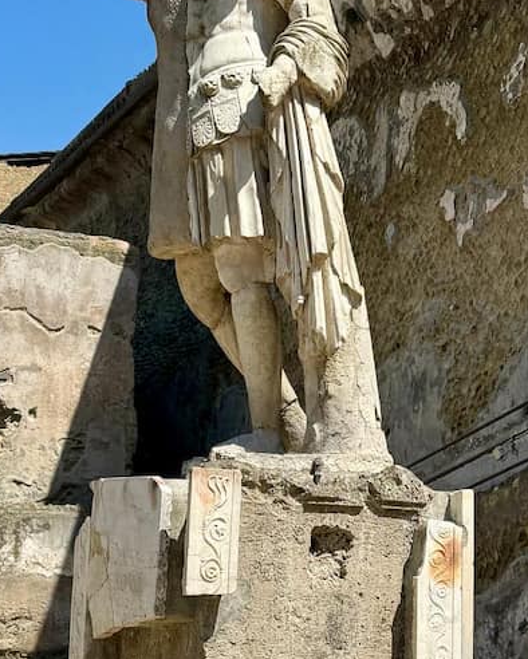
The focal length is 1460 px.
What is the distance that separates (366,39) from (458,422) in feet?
13.1

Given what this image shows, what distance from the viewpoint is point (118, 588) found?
3374mm

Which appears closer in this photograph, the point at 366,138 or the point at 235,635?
the point at 235,635

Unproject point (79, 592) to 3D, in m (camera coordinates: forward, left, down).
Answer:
(3.67, 0.46, 0.66)

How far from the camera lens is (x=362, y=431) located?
145 inches

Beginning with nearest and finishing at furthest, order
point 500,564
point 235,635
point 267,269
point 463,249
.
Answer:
point 235,635, point 267,269, point 500,564, point 463,249

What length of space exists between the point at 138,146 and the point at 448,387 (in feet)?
25.9

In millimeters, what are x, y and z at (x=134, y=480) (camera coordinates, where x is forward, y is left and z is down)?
(3383, 300, 350)

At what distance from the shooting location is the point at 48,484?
45.4 ft

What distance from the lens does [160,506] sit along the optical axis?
3.20 meters

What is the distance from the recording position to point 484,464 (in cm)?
1122

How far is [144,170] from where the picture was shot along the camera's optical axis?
1844 cm

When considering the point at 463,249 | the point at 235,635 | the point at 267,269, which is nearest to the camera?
the point at 235,635

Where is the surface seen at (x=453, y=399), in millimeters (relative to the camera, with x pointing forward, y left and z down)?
(11736, -1523, 564)

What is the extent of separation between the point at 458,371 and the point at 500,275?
3.04 feet

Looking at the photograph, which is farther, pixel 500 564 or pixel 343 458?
pixel 500 564

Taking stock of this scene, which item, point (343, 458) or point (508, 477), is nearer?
point (343, 458)

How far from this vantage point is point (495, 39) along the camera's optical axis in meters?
11.6

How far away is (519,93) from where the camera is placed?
11188 millimetres

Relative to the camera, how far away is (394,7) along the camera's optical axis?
13.0 meters

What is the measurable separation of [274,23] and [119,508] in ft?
4.84

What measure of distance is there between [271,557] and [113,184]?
1656 centimetres

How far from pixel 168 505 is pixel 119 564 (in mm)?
267
